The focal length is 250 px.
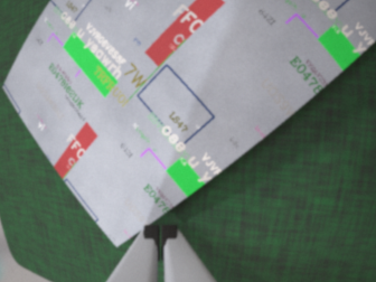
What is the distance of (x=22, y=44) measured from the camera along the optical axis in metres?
0.139

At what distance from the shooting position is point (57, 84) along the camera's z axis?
4.79 inches

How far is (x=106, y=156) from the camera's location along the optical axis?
0.393 ft

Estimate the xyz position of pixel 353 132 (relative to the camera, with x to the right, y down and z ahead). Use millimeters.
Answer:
(73, -5, 96)

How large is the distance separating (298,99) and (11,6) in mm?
196

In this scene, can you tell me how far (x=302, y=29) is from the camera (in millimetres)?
85

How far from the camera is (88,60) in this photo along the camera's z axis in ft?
0.373

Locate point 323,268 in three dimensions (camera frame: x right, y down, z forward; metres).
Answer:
(0.073, 0.064, 0.108)

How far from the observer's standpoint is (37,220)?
164 millimetres

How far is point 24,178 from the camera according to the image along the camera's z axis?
6.29 inches

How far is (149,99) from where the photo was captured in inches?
4.27

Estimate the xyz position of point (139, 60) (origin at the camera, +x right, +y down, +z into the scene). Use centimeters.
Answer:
(-2.1, -3.6, 10.6)

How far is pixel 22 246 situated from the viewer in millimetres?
181
